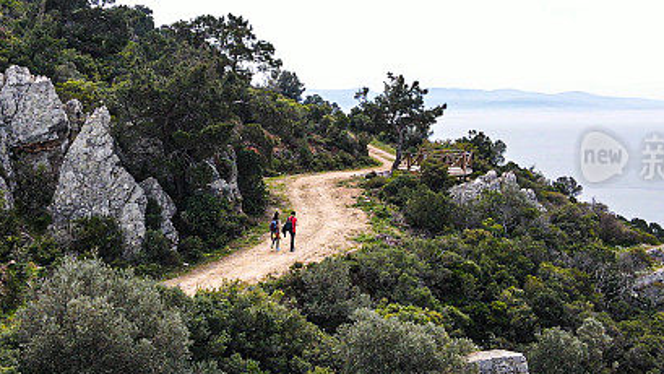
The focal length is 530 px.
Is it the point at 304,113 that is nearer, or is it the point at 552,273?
the point at 552,273

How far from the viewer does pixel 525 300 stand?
914 inches

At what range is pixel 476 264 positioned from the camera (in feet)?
78.3

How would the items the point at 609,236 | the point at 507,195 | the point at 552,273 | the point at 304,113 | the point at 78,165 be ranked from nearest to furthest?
the point at 78,165, the point at 552,273, the point at 507,195, the point at 609,236, the point at 304,113

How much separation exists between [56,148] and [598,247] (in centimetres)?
2758

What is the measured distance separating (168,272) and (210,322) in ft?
20.6

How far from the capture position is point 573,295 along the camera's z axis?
25275mm

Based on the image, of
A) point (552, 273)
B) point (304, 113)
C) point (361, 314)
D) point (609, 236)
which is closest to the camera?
point (361, 314)

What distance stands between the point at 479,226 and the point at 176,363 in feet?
69.5

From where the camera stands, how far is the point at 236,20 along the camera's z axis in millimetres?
40082

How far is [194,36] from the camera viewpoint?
3986 cm

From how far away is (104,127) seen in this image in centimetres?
2266

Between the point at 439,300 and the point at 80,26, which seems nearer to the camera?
the point at 439,300

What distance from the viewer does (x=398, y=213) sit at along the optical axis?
3083 centimetres

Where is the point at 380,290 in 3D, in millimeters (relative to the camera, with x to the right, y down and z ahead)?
(1779, 3922, 20912)

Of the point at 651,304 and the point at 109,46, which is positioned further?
the point at 109,46

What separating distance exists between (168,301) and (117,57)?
2726 centimetres

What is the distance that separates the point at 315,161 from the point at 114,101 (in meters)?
19.6

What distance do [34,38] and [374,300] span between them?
25941 millimetres

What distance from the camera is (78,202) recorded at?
822 inches

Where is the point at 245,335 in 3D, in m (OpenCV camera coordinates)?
(-2.66, 4.44, 16.06)

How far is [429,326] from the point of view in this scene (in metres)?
14.7

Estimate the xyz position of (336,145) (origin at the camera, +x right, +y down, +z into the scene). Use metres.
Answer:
(0.24, -3.74, 46.54)
